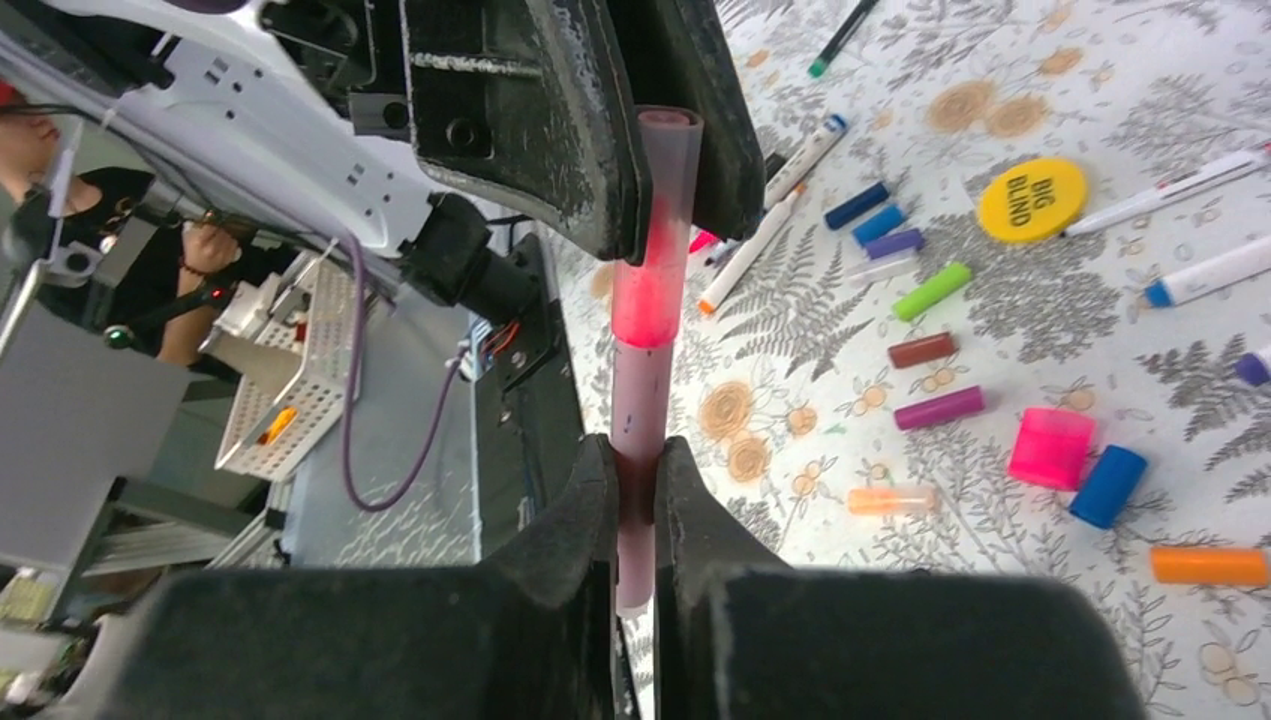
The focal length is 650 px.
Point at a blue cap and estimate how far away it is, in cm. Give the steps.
Location: (1118, 471)
Opposite edges: (1086, 522), (1130, 451)
Apparent size = sqrt((1130 - 1086)**2 + (522 - 451)**2) = 84 px
Physical size ~ 3.2 cm
Depth = focal length * physical size / apparent size = 650 * 3.2 / 84 = 24.8 cm
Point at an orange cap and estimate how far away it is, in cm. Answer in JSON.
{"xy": [1189, 566], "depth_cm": 22.4}
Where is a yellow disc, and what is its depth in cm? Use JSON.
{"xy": [1034, 195], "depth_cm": 33.2}
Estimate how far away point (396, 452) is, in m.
0.70
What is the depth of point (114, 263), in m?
0.85
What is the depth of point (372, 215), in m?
0.52
